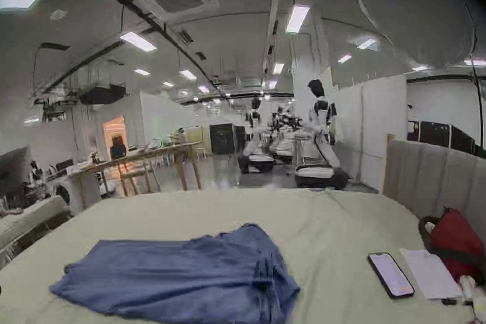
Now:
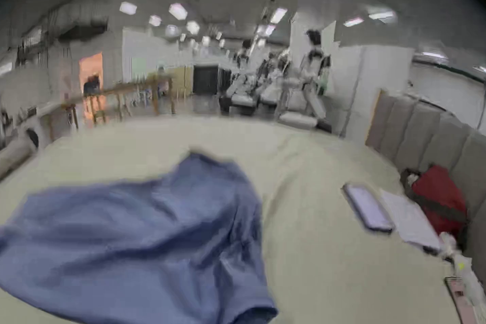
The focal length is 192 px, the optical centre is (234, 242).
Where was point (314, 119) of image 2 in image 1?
[330, 170]
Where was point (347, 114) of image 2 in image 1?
[358, 156]
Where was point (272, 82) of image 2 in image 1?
[285, 136]
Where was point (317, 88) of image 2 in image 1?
[327, 139]
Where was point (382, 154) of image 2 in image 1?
[400, 202]
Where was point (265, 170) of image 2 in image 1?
[297, 252]
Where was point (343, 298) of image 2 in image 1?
out of view
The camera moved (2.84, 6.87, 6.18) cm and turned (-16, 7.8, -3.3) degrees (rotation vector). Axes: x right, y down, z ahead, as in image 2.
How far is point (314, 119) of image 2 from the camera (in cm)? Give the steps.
Match in image 1: (330, 170)
Lens distortion: too large to triangulate
Depth ≈ 194.0 cm
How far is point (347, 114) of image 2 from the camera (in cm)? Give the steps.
Match in image 1: (358, 156)
Lens distortion: too large to triangulate
Depth ≈ 234.9 cm
